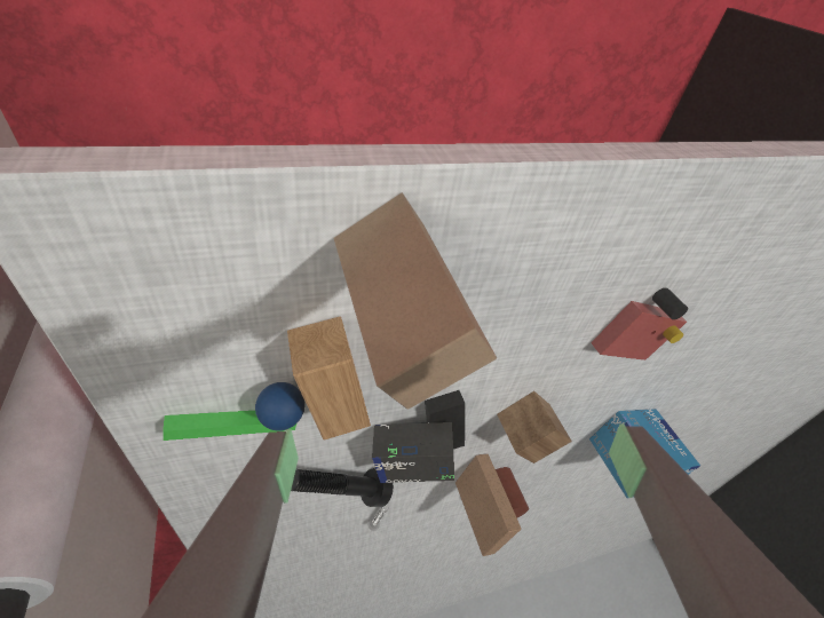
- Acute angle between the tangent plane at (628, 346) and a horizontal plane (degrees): 0 deg
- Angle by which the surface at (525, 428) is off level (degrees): 90 deg
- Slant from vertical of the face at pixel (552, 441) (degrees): 89 deg
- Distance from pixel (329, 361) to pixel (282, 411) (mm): 64 mm
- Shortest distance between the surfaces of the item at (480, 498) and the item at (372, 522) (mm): 92 mm
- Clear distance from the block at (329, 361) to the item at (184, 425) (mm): 20 mm
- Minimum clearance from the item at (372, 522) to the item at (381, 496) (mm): 73 mm
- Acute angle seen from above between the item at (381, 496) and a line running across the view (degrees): 43 deg
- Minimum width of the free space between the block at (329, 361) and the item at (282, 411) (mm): 5 mm
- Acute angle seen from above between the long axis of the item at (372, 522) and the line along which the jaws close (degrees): 67 deg
